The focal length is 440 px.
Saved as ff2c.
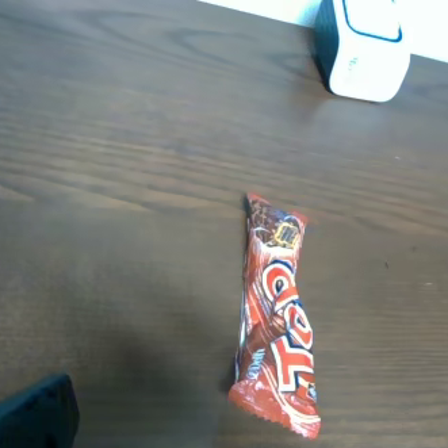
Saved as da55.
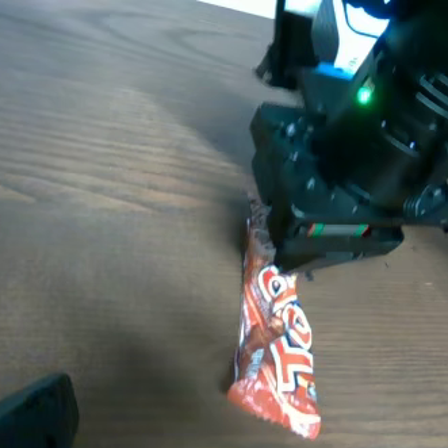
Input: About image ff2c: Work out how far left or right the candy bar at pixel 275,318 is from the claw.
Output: Taken left-right from the claw, the candy bar at pixel 275,318 is located 0.6 cm left.
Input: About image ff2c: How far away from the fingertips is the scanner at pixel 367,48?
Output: The scanner at pixel 367,48 lies roughly 44.0 cm from the fingertips.
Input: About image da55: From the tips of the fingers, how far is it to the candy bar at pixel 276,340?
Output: From the end effector fingertips to the candy bar at pixel 276,340 it is 15.2 cm.
